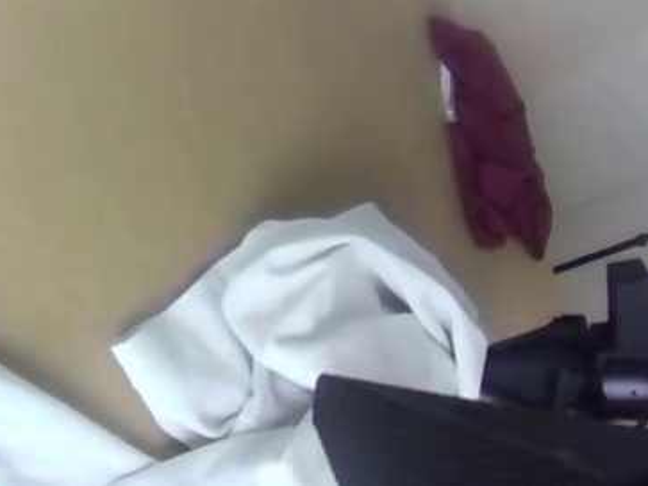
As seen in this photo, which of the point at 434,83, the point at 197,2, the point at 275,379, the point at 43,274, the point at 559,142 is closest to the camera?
the point at 43,274

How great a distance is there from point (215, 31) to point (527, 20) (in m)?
1.095

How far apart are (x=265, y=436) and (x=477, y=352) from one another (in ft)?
0.394

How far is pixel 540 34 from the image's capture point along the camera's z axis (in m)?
1.432

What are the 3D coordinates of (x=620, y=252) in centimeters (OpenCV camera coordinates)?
(71.1, 2.4, 133.6)

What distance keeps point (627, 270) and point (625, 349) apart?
0.050m

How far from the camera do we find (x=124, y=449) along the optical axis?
0.922 ft

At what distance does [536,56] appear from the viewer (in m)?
1.579

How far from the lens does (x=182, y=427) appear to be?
1.008 ft

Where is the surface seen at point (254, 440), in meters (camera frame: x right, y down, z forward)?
(-0.033, 0.104, 0.312)

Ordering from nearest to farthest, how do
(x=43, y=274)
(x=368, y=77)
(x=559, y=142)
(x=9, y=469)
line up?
(x=9, y=469), (x=43, y=274), (x=368, y=77), (x=559, y=142)

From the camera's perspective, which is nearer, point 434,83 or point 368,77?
point 368,77

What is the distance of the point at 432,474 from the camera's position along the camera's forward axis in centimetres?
7.9

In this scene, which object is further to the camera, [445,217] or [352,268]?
[445,217]

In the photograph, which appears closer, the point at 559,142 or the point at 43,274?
the point at 43,274

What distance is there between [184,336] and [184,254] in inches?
2.11

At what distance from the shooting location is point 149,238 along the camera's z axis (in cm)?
33.7

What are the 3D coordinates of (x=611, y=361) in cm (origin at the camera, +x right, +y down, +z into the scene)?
(18.8, 7.2, 35.8)

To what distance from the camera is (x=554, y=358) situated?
0.404 m

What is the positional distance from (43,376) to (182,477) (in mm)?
85

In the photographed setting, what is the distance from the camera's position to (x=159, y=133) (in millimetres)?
366

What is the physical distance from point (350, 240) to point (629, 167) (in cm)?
172.0

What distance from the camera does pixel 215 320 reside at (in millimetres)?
334
